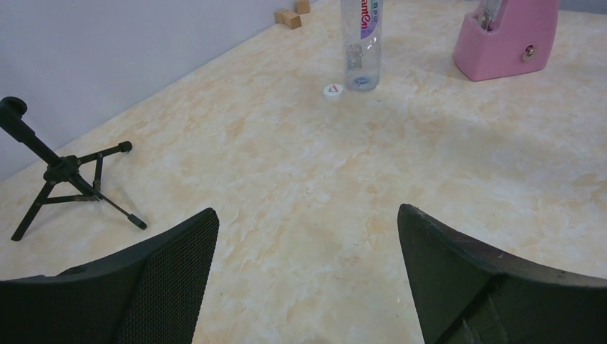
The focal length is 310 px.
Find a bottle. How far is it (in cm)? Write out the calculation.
Position in the image: (367, 17)
Opposite edges: (343, 45), (380, 45)
Apparent size = 380 - 343 = 37 px
Real size ~ 5.1 cm
Depth = focal length * real size / apparent size = 310 * 5.1 / 37 = 42.7 cm
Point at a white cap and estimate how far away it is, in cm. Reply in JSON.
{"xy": [333, 89], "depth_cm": 49.3}
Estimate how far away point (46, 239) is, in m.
0.398
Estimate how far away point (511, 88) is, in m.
0.424
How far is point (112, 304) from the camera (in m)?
0.065
